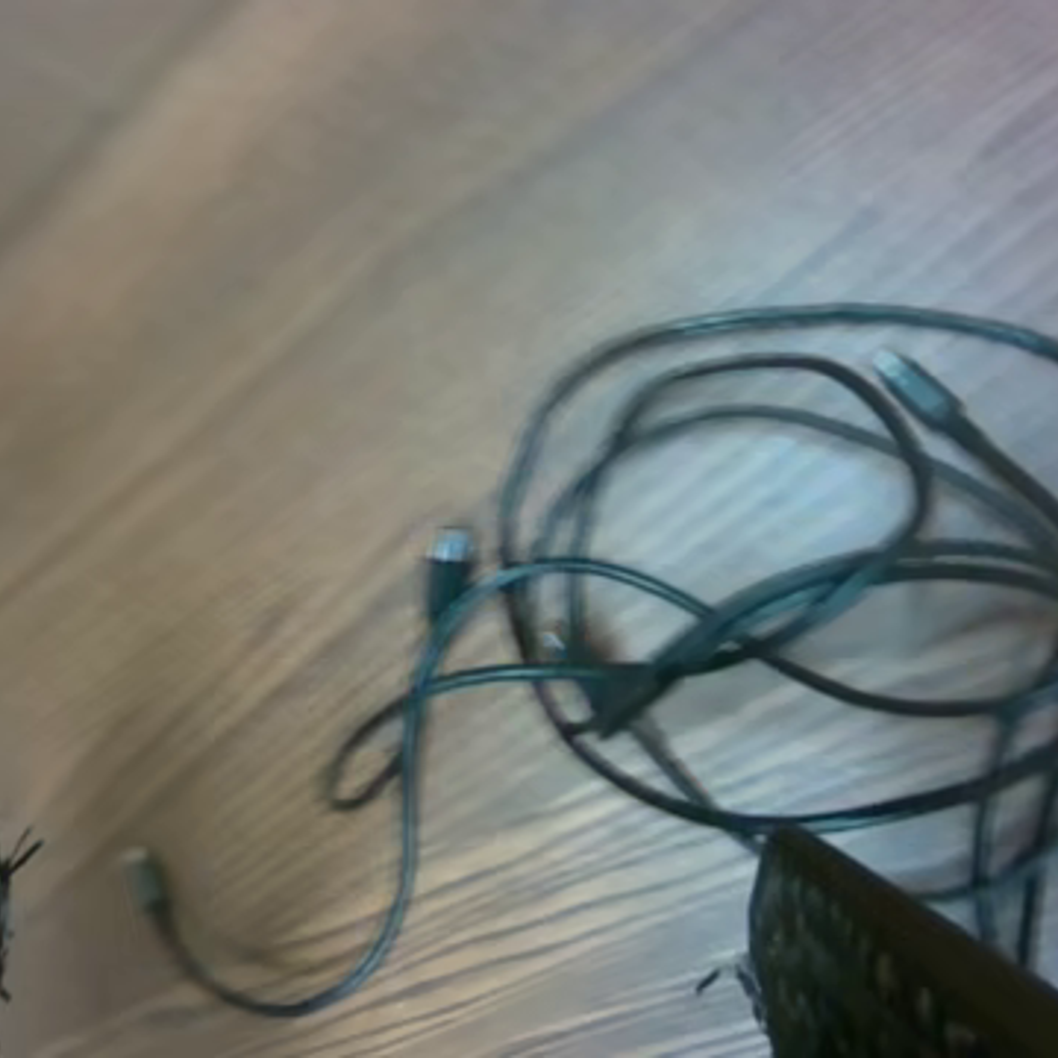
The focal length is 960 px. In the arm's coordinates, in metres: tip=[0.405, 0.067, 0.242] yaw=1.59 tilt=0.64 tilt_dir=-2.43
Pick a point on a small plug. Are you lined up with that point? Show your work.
Small plug: at (451, 548)
Spot straight below the gripper: (721, 660)
Error right in the picture ~ -0.100 m
Error up in the picture ~ 0.040 m
Picture right, in the arm's axes = (cos(yaw), sin(yaw)) = (cos(1.59), sin(1.59)) = (-0.019, 1.000)
Picture up, in the arm's axes = (-sin(yaw), cos(yaw)) = (-1.000, -0.019)
Move = error right * picture right + error up * picture up = -0.100 * (-0.019, 1.000) + 0.040 * (-1.000, -0.019) = (-0.038, -0.101) m
New position = tip + move = (0.405, 0.067) + (-0.038, -0.101) = (0.367, -0.034) m
Length of the move = sqrt((-0.038)**2 + (-0.101)**2) = 0.108 m
Lined up (within 0.02 m)? 0.108 >= 0.02, so no
